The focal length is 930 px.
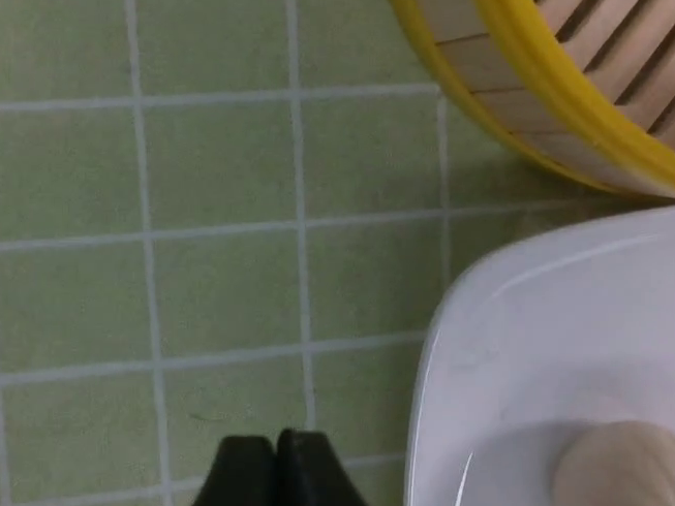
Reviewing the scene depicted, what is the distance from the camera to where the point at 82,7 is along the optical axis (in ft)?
0.859

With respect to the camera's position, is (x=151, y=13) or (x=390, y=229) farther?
(x=390, y=229)

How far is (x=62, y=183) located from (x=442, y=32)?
0.118m

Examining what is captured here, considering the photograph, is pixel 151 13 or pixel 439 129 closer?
pixel 151 13

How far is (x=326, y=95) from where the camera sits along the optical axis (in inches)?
11.31

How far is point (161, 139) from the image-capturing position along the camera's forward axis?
27.3 cm

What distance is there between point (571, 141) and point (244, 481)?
188 millimetres

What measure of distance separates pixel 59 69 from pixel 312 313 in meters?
0.107

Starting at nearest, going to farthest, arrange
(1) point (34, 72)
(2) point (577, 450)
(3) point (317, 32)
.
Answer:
(1) point (34, 72) → (3) point (317, 32) → (2) point (577, 450)

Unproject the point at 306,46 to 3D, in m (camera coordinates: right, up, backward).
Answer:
(-0.009, 0.062, -0.283)

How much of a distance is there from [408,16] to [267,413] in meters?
0.130

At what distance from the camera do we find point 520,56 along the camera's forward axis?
0.785ft

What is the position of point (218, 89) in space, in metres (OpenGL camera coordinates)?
(-0.035, 0.049, -0.277)

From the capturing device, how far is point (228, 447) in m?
0.107

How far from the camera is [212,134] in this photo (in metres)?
0.278

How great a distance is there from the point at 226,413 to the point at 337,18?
4.99 inches

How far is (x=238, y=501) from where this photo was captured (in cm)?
9.4

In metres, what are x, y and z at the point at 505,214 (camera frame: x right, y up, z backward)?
(0.054, 0.013, -0.311)

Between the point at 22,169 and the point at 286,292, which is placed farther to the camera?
the point at 286,292

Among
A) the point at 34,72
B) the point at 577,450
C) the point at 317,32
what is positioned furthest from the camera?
the point at 577,450

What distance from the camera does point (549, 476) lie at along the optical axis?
32.0cm

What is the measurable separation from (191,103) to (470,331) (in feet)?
0.358

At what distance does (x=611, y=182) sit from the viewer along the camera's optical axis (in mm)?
289
